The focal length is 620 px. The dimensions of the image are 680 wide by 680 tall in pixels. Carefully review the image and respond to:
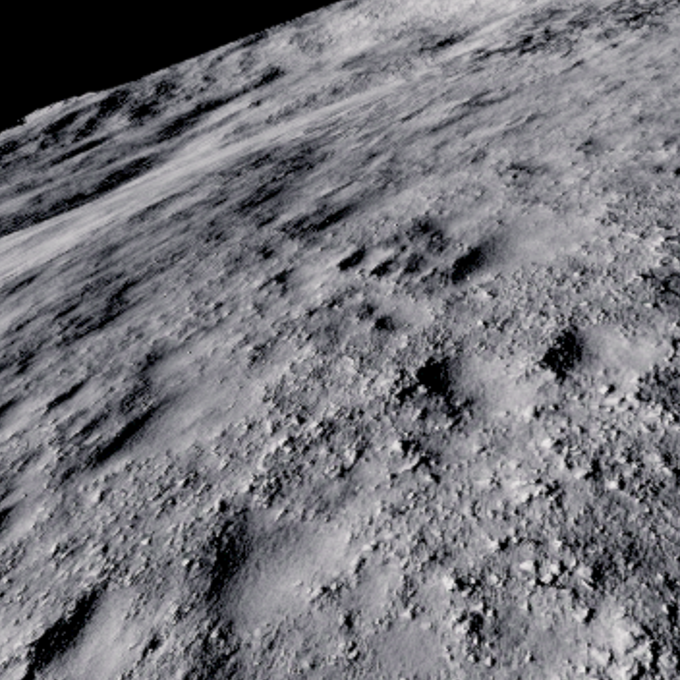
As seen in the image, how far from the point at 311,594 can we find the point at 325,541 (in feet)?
1.30

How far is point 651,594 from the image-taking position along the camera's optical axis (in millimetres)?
2990

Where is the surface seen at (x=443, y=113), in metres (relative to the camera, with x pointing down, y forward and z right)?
(-6.10, 16.75, 2.73)

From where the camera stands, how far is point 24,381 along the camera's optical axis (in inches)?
336

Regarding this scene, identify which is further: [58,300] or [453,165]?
[58,300]

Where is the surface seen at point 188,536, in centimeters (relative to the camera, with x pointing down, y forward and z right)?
(141, 441, -111)

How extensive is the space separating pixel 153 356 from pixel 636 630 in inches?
246

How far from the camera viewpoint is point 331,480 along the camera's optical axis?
4.47m

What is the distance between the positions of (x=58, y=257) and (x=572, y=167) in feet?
43.7

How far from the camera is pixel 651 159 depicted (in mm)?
8129

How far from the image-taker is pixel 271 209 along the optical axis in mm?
12999

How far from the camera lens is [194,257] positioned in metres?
11.5

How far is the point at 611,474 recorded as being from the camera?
146 inches

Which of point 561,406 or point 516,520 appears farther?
point 561,406

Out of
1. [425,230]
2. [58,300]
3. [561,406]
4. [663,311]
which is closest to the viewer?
[561,406]

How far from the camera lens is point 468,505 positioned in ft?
12.6

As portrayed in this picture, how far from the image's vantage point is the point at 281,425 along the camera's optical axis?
5.32m

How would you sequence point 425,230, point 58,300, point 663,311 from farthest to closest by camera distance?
point 58,300
point 425,230
point 663,311

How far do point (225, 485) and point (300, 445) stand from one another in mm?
673

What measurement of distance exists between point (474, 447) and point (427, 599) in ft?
4.11

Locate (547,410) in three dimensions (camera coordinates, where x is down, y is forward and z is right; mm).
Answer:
(492, 4398, 1441)

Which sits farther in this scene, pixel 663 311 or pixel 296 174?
pixel 296 174

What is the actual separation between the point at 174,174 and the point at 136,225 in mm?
12182
